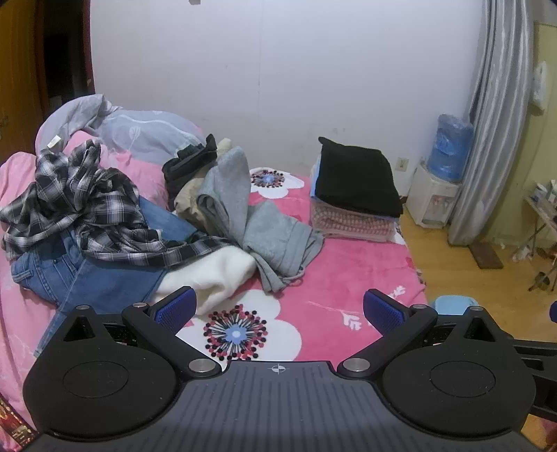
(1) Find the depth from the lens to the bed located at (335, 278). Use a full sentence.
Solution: The camera is separated from the bed located at (335, 278) by 606 millimetres.
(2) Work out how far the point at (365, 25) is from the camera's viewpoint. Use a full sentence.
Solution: From where the picture was taken, the point at (365, 25) is about 1057 millimetres away.
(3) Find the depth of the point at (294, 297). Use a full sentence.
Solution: The distance between the lens and the point at (294, 297) is 566 millimetres.
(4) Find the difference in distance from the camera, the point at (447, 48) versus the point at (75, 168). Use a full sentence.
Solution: The depth gap between the point at (75, 168) and the farther point at (447, 48) is 621 millimetres.
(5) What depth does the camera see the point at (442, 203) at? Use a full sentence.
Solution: From the lens, the point at (442, 203) is about 1485 millimetres away.
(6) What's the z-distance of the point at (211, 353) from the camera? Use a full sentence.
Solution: The range from the camera to the point at (211, 353) is 454 millimetres.
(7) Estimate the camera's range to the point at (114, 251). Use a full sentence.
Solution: As far as I can tell, the point at (114, 251) is 408 millimetres from the camera.
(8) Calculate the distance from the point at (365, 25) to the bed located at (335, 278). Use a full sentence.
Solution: In the real scene, the point at (365, 25) and the bed located at (335, 278) are separated by 1368 millimetres, point to point.
